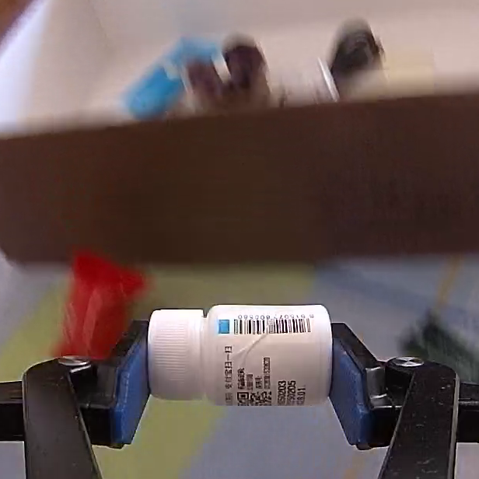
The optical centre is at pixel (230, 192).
1. With the camera at the origin and axes x right, y up, z backward, what are the coordinates of the small white pill bottle in inches?
0.0, -1.3, -4.5
2. Compute the position of the red packet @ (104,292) relative to the camera in inches. Axis convention: x right, y up, z backward.
-2.7, -1.9, -11.8
